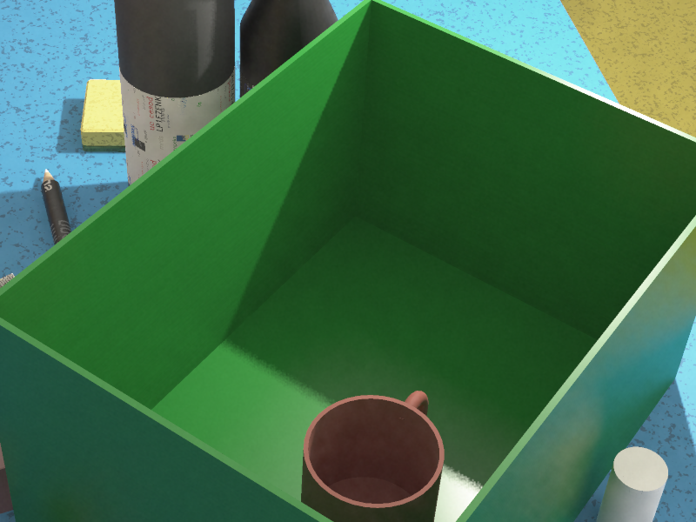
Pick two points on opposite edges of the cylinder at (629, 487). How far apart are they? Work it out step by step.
True size ~ 3.5 cm
Endpoints: (608, 481), (660, 496)
Apparent size = sqrt((660 - 608)**2 + (496 - 481)**2) = 54 px
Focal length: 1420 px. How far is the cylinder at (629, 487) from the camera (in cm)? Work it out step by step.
Distance from the camera = focal length * true size / apparent size = 1420 * 3.5 / 54 = 92.0 cm
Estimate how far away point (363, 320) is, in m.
1.110
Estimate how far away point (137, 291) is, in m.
0.942
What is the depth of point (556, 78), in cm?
98.6
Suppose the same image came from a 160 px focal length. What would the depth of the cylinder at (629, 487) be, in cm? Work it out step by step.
Distance from the camera = focal length * true size / apparent size = 160 * 3.5 / 54 = 10.4 cm
